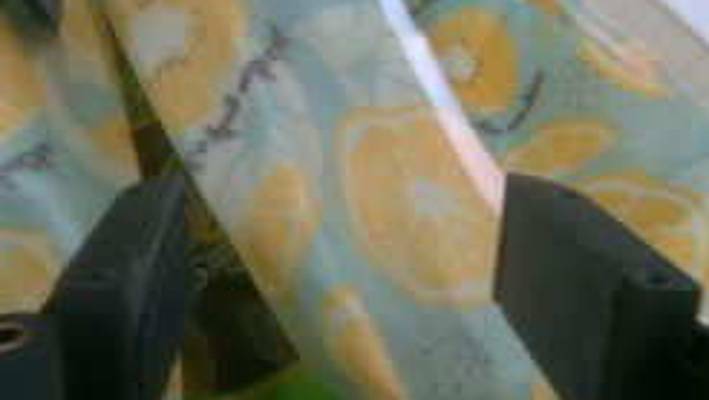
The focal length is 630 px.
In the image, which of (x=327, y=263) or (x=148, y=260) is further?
(x=327, y=263)

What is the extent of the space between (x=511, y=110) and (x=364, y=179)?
0.251 ft

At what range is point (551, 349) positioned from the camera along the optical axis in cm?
8.6

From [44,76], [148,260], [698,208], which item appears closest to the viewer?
[148,260]

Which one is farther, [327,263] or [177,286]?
[327,263]

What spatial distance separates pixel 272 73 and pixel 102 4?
0.179 ft

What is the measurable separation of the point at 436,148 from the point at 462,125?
0.010 metres

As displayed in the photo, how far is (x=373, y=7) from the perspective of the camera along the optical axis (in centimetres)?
16.7

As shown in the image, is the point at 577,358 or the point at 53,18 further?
the point at 53,18

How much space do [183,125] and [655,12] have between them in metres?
0.162

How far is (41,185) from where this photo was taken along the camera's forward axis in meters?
0.117

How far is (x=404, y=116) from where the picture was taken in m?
0.147

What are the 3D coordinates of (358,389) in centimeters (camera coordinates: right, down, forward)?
(0.0, 3.2, 10.7)

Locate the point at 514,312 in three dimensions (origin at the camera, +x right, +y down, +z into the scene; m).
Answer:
(0.023, 0.017, 0.096)

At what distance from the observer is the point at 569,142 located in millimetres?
178

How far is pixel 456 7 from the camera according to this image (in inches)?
8.29

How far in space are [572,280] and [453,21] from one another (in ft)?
0.480

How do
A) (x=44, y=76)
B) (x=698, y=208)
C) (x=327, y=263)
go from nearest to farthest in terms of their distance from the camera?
1. (x=327, y=263)
2. (x=44, y=76)
3. (x=698, y=208)

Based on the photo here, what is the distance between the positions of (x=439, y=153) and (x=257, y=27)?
0.050 metres

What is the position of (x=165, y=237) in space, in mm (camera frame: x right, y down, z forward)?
(-25, 5, 82)

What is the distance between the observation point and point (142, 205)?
0.087 m

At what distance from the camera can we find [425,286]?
0.127 meters

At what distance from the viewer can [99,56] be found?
14.3 centimetres
